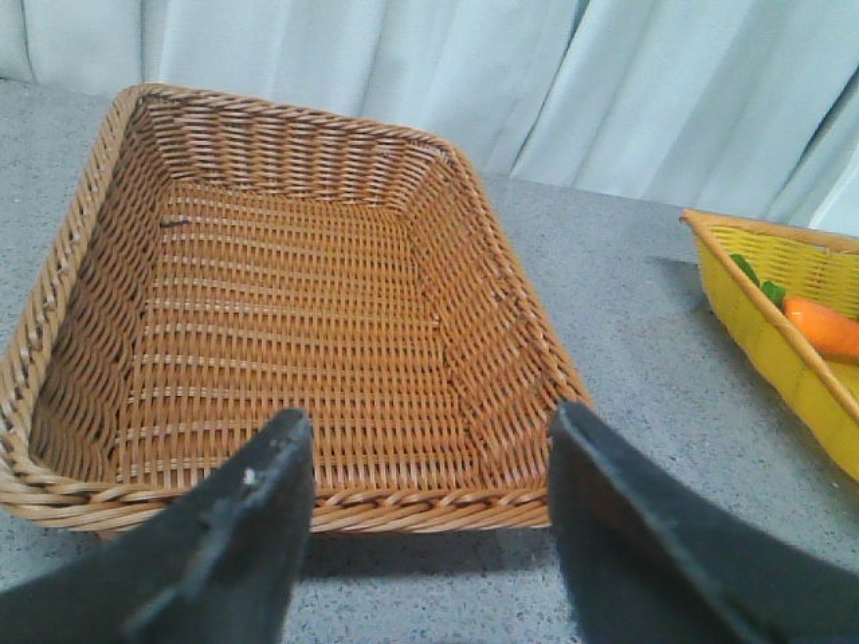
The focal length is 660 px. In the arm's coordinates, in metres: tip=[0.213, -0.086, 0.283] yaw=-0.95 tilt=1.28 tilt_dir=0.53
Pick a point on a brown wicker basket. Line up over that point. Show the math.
Brown wicker basket: pixel (81, 337)
Going straight down, the gripper lands: below the image
Error right in the image ~ -0.110 m
Error up in the image ~ 0.144 m
Image right, in the arm's axes = (cos(yaw), sin(yaw)) = (cos(-0.95), sin(-0.95)) = (0.582, -0.813)
Image up, in the arm's axes = (-sin(yaw), cos(yaw)) = (0.813, 0.582)
Move = error right * image right + error up * image up = -0.110 * (0.582, -0.813) + 0.144 * (0.813, 0.582) = (0.053, 0.173) m
Target = tip + move = (0.213, -0.086) + (0.053, 0.173) = (0.266, 0.087) m
Distance to move = sqrt(0.053**2 + 0.173**2) = 0.181 m
Already lined up (within 0.02 m)? 0.181 >= 0.02, so no
